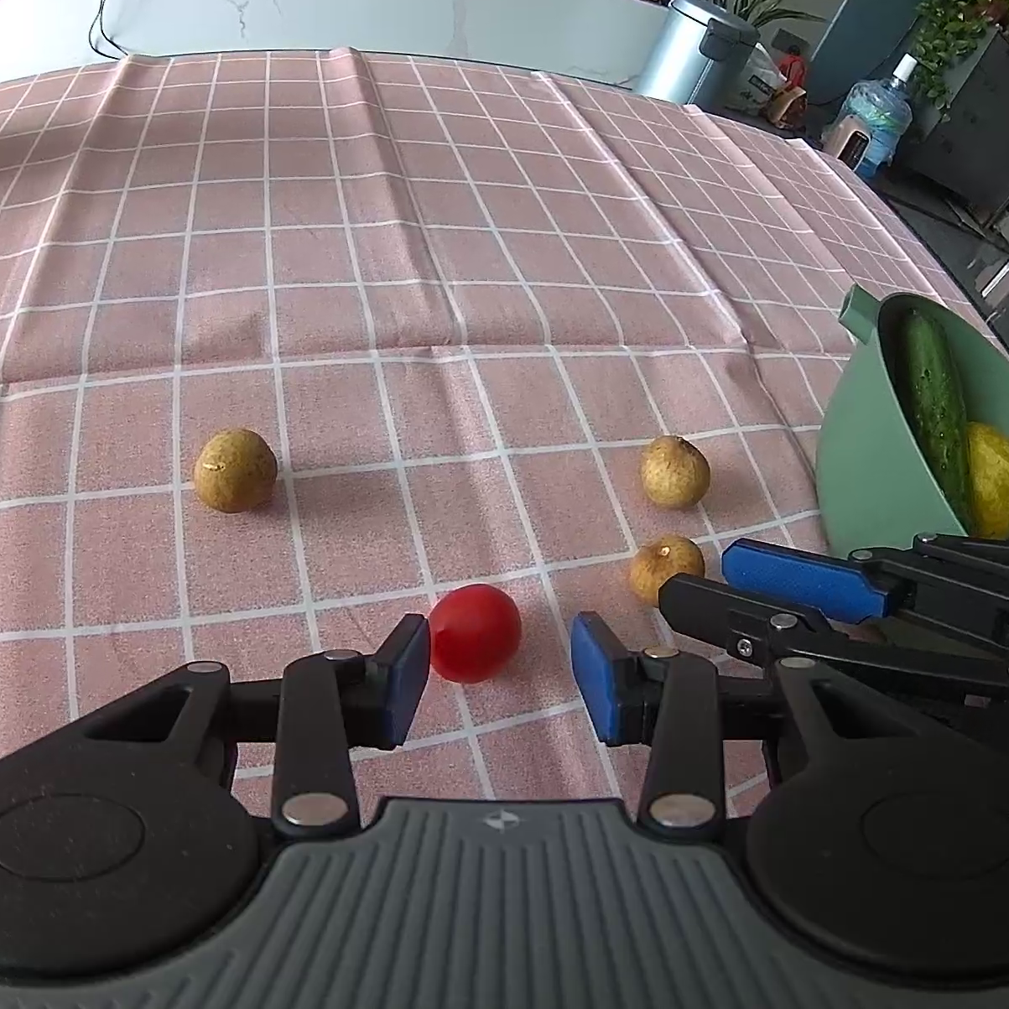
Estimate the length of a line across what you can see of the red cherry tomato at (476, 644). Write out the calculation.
Real span: about 2.8 cm
Edges: (473, 585), (478, 683)
Span in pixels = sqrt((478 - 473)^2 + (683 - 585)^2) = 98 px
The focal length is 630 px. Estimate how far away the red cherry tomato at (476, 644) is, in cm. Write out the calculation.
Depth = focal length * real span / span in pixels = 630 * 2.8 / 98 = 18.0 cm
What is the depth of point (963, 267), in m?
1.916
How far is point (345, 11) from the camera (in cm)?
119.3
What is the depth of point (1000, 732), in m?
0.083
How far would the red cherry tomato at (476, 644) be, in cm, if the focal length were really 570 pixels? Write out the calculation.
Depth = focal length * real span / span in pixels = 570 * 2.8 / 98 = 16.3 cm
